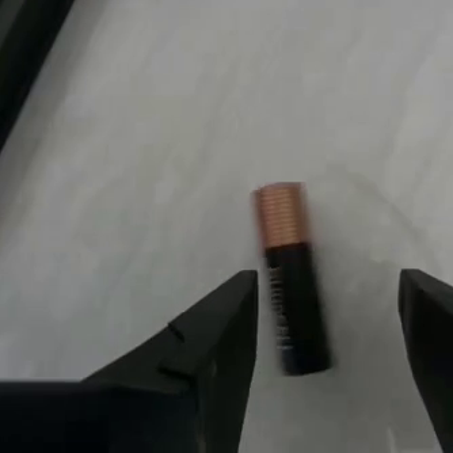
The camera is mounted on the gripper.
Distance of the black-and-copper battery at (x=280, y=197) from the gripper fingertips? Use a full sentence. Distance from the claw tips to the black-and-copper battery at (x=280, y=197) is estimated at 1.0 in.
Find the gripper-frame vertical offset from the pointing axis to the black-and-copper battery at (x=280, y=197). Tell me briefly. The gripper should go 0.9 in up.
